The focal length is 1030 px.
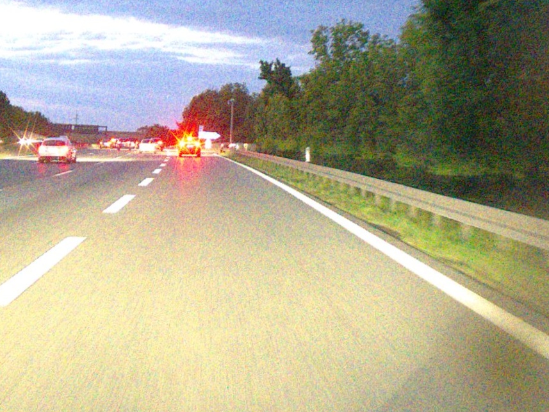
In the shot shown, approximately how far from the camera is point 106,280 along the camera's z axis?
11230 mm

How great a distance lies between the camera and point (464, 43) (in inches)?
982

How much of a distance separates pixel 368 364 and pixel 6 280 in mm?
5220

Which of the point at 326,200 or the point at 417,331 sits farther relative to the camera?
the point at 326,200

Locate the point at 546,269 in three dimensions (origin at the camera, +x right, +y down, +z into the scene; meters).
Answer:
(2.97, 0.66, 11.51)

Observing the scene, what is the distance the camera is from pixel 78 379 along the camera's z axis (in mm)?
6691

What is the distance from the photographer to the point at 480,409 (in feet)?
20.2

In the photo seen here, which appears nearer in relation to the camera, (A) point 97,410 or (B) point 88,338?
(A) point 97,410

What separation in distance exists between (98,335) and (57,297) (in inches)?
81.9

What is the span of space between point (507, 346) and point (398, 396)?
1845 mm

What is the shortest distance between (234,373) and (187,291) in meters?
3.62

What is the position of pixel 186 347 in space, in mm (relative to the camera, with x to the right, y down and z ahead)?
(-668, 1014, 7844)

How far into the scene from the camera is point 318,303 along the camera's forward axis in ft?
32.6

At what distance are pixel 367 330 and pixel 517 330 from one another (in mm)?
1228

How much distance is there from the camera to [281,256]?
13.7m

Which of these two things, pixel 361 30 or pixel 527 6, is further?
pixel 361 30

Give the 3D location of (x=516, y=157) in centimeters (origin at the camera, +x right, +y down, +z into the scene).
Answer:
(589, -112, 2535)

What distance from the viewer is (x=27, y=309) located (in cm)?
932

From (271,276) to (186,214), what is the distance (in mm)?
9607

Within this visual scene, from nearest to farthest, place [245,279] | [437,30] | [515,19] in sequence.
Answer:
[245,279]
[515,19]
[437,30]

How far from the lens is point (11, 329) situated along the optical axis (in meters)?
8.39

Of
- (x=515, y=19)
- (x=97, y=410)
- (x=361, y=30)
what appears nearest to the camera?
(x=97, y=410)

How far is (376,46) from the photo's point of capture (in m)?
55.7
